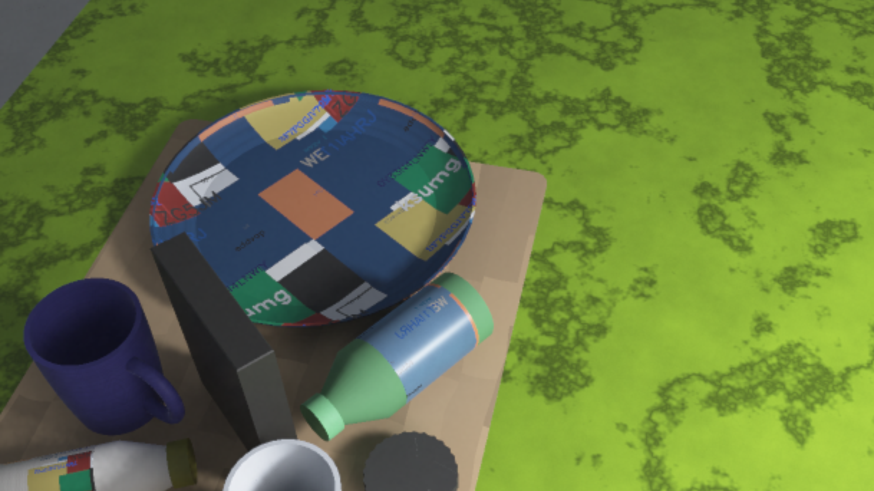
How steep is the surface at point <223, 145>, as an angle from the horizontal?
25°.

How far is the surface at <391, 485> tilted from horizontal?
0°.

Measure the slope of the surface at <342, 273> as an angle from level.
0°.

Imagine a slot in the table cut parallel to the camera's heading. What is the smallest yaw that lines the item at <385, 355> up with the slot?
48°.

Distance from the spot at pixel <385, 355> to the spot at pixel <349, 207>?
8 inches.

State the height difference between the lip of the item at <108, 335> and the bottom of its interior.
3 inches.

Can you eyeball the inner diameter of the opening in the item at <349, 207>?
10 inches.

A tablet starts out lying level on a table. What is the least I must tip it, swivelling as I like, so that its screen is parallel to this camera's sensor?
41°.

